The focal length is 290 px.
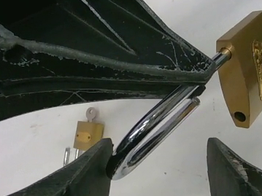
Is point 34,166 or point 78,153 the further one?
point 34,166

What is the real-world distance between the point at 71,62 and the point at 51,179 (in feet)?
0.140

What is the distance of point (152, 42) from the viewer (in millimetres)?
128

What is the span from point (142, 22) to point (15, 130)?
0.502 m

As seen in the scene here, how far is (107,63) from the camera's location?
0.113 metres

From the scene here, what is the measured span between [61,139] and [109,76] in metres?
0.365

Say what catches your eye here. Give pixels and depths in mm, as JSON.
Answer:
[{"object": "brass padlock", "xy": [252, 67], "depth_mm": 146}]

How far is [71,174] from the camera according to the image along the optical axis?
9.7 centimetres

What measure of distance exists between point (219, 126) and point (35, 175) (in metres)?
0.341

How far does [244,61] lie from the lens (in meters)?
0.142

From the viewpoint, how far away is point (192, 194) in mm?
282

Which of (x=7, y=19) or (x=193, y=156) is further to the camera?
(x=193, y=156)

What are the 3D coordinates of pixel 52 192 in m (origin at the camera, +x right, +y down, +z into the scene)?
(-0.022, 0.027, 0.082)

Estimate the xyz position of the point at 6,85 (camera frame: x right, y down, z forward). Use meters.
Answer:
(-0.046, -0.005, 0.112)

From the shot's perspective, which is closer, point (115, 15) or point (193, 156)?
point (115, 15)

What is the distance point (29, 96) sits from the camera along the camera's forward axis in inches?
4.75

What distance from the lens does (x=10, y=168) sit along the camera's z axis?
1.810 ft

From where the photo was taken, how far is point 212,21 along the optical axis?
309 millimetres
